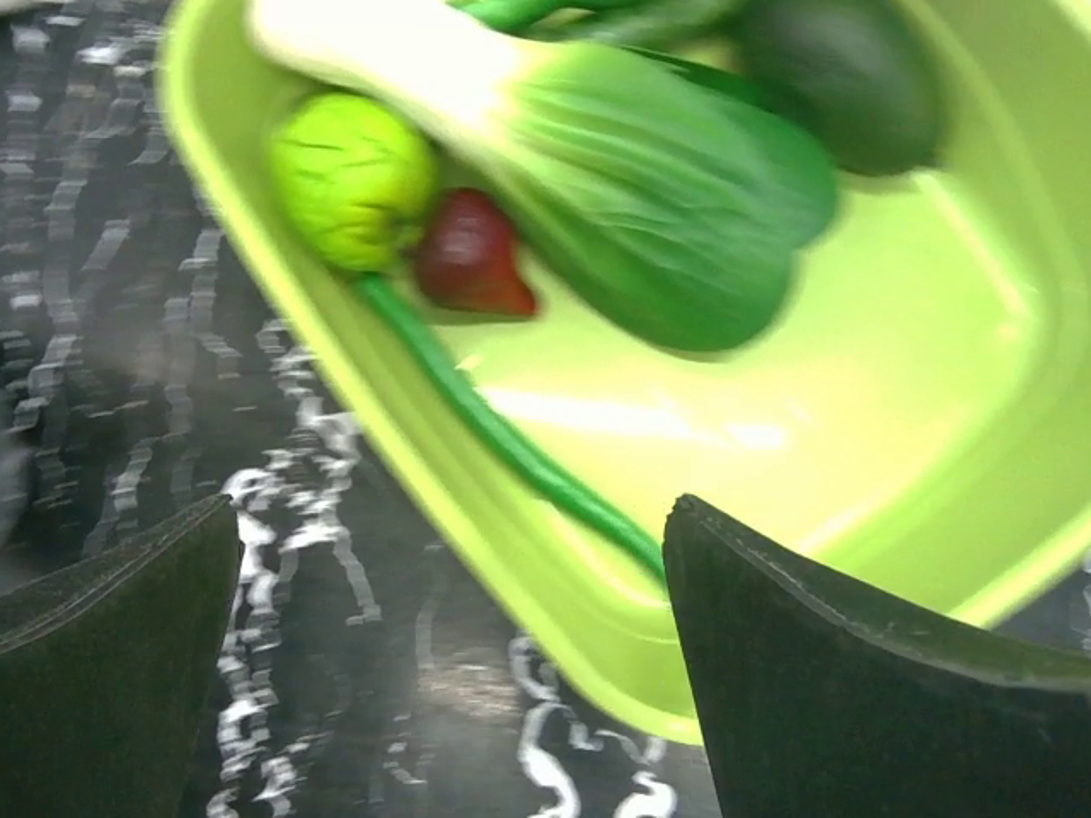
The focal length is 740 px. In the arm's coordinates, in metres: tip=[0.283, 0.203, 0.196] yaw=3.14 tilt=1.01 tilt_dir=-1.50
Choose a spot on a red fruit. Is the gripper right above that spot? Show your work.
Red fruit: pixel (466, 259)
Going straight down, the gripper lands at: (492, 514)
Gap right in the image ≈ -0.009 m
Gap up in the image ≈ 0.101 m
Image right, in the arm's axes = (cos(yaw), sin(yaw)) = (cos(3.14), sin(3.14)) = (-1.000, 0.002)
Image up, in the arm's axes = (-sin(yaw), cos(yaw)) = (-0.002, -1.000)
Move = gap right · image right + gap up · image up = -0.009 · (-1.000, 0.002) + 0.101 · (-0.002, -1.000) = (0.009, -0.101) m
New position = tip + move = (0.283, 0.203) + (0.009, -0.101) = (0.292, 0.102) m
Length of the move = √(0.009² + (-0.101)²) = 0.101 m
Lined up (within 0.02 m)? 0.101 ≥ 0.02, so no
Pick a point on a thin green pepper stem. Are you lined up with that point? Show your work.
Thin green pepper stem: pixel (551, 481)
Going straight down, the gripper lands at: (492, 514)
Gap right in the image ≈ 0.023 m
Gap up in the image ≈ 0.014 m
Image right, in the arm's axes = (cos(yaw), sin(yaw)) = (cos(3.14), sin(3.14)) = (-1.000, 0.002)
Image up, in the arm's axes = (-sin(yaw), cos(yaw)) = (-0.002, -1.000)
Move = gap right · image right + gap up · image up = 0.023 · (-1.000, 0.002) + 0.014 · (-0.002, -1.000) = (-0.023, -0.014) m
New position = tip + move = (0.283, 0.203) + (-0.023, -0.014) = (0.260, 0.189) m
Length of the move = √((-0.023)² + (-0.014)²) = 0.027 m
Lined up (within 0.02 m)? 0.027 ≥ 0.02, so no
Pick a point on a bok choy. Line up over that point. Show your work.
Bok choy: pixel (611, 152)
Going straight down, the gripper lands at: (492, 514)
Gap right in the image ≈ 0.047 m
Gap up in the image ≈ 0.132 m
Image right, in the arm's axes = (cos(yaw), sin(yaw)) = (cos(3.14), sin(3.14)) = (-1.000, 0.002)
Image up, in the arm's axes = (-sin(yaw), cos(yaw)) = (-0.002, -1.000)
Move = gap right · image right + gap up · image up = 0.047 · (-1.000, 0.002) + 0.132 · (-0.002, -1.000) = (-0.047, -0.132) m
New position = tip + move = (0.283, 0.203) + (-0.047, -0.132) = (0.236, 0.071) m
Length of the move = √((-0.047)² + (-0.132)²) = 0.140 m
Already lined up (within 0.02 m)? 0.140 ≥ 0.02, so no
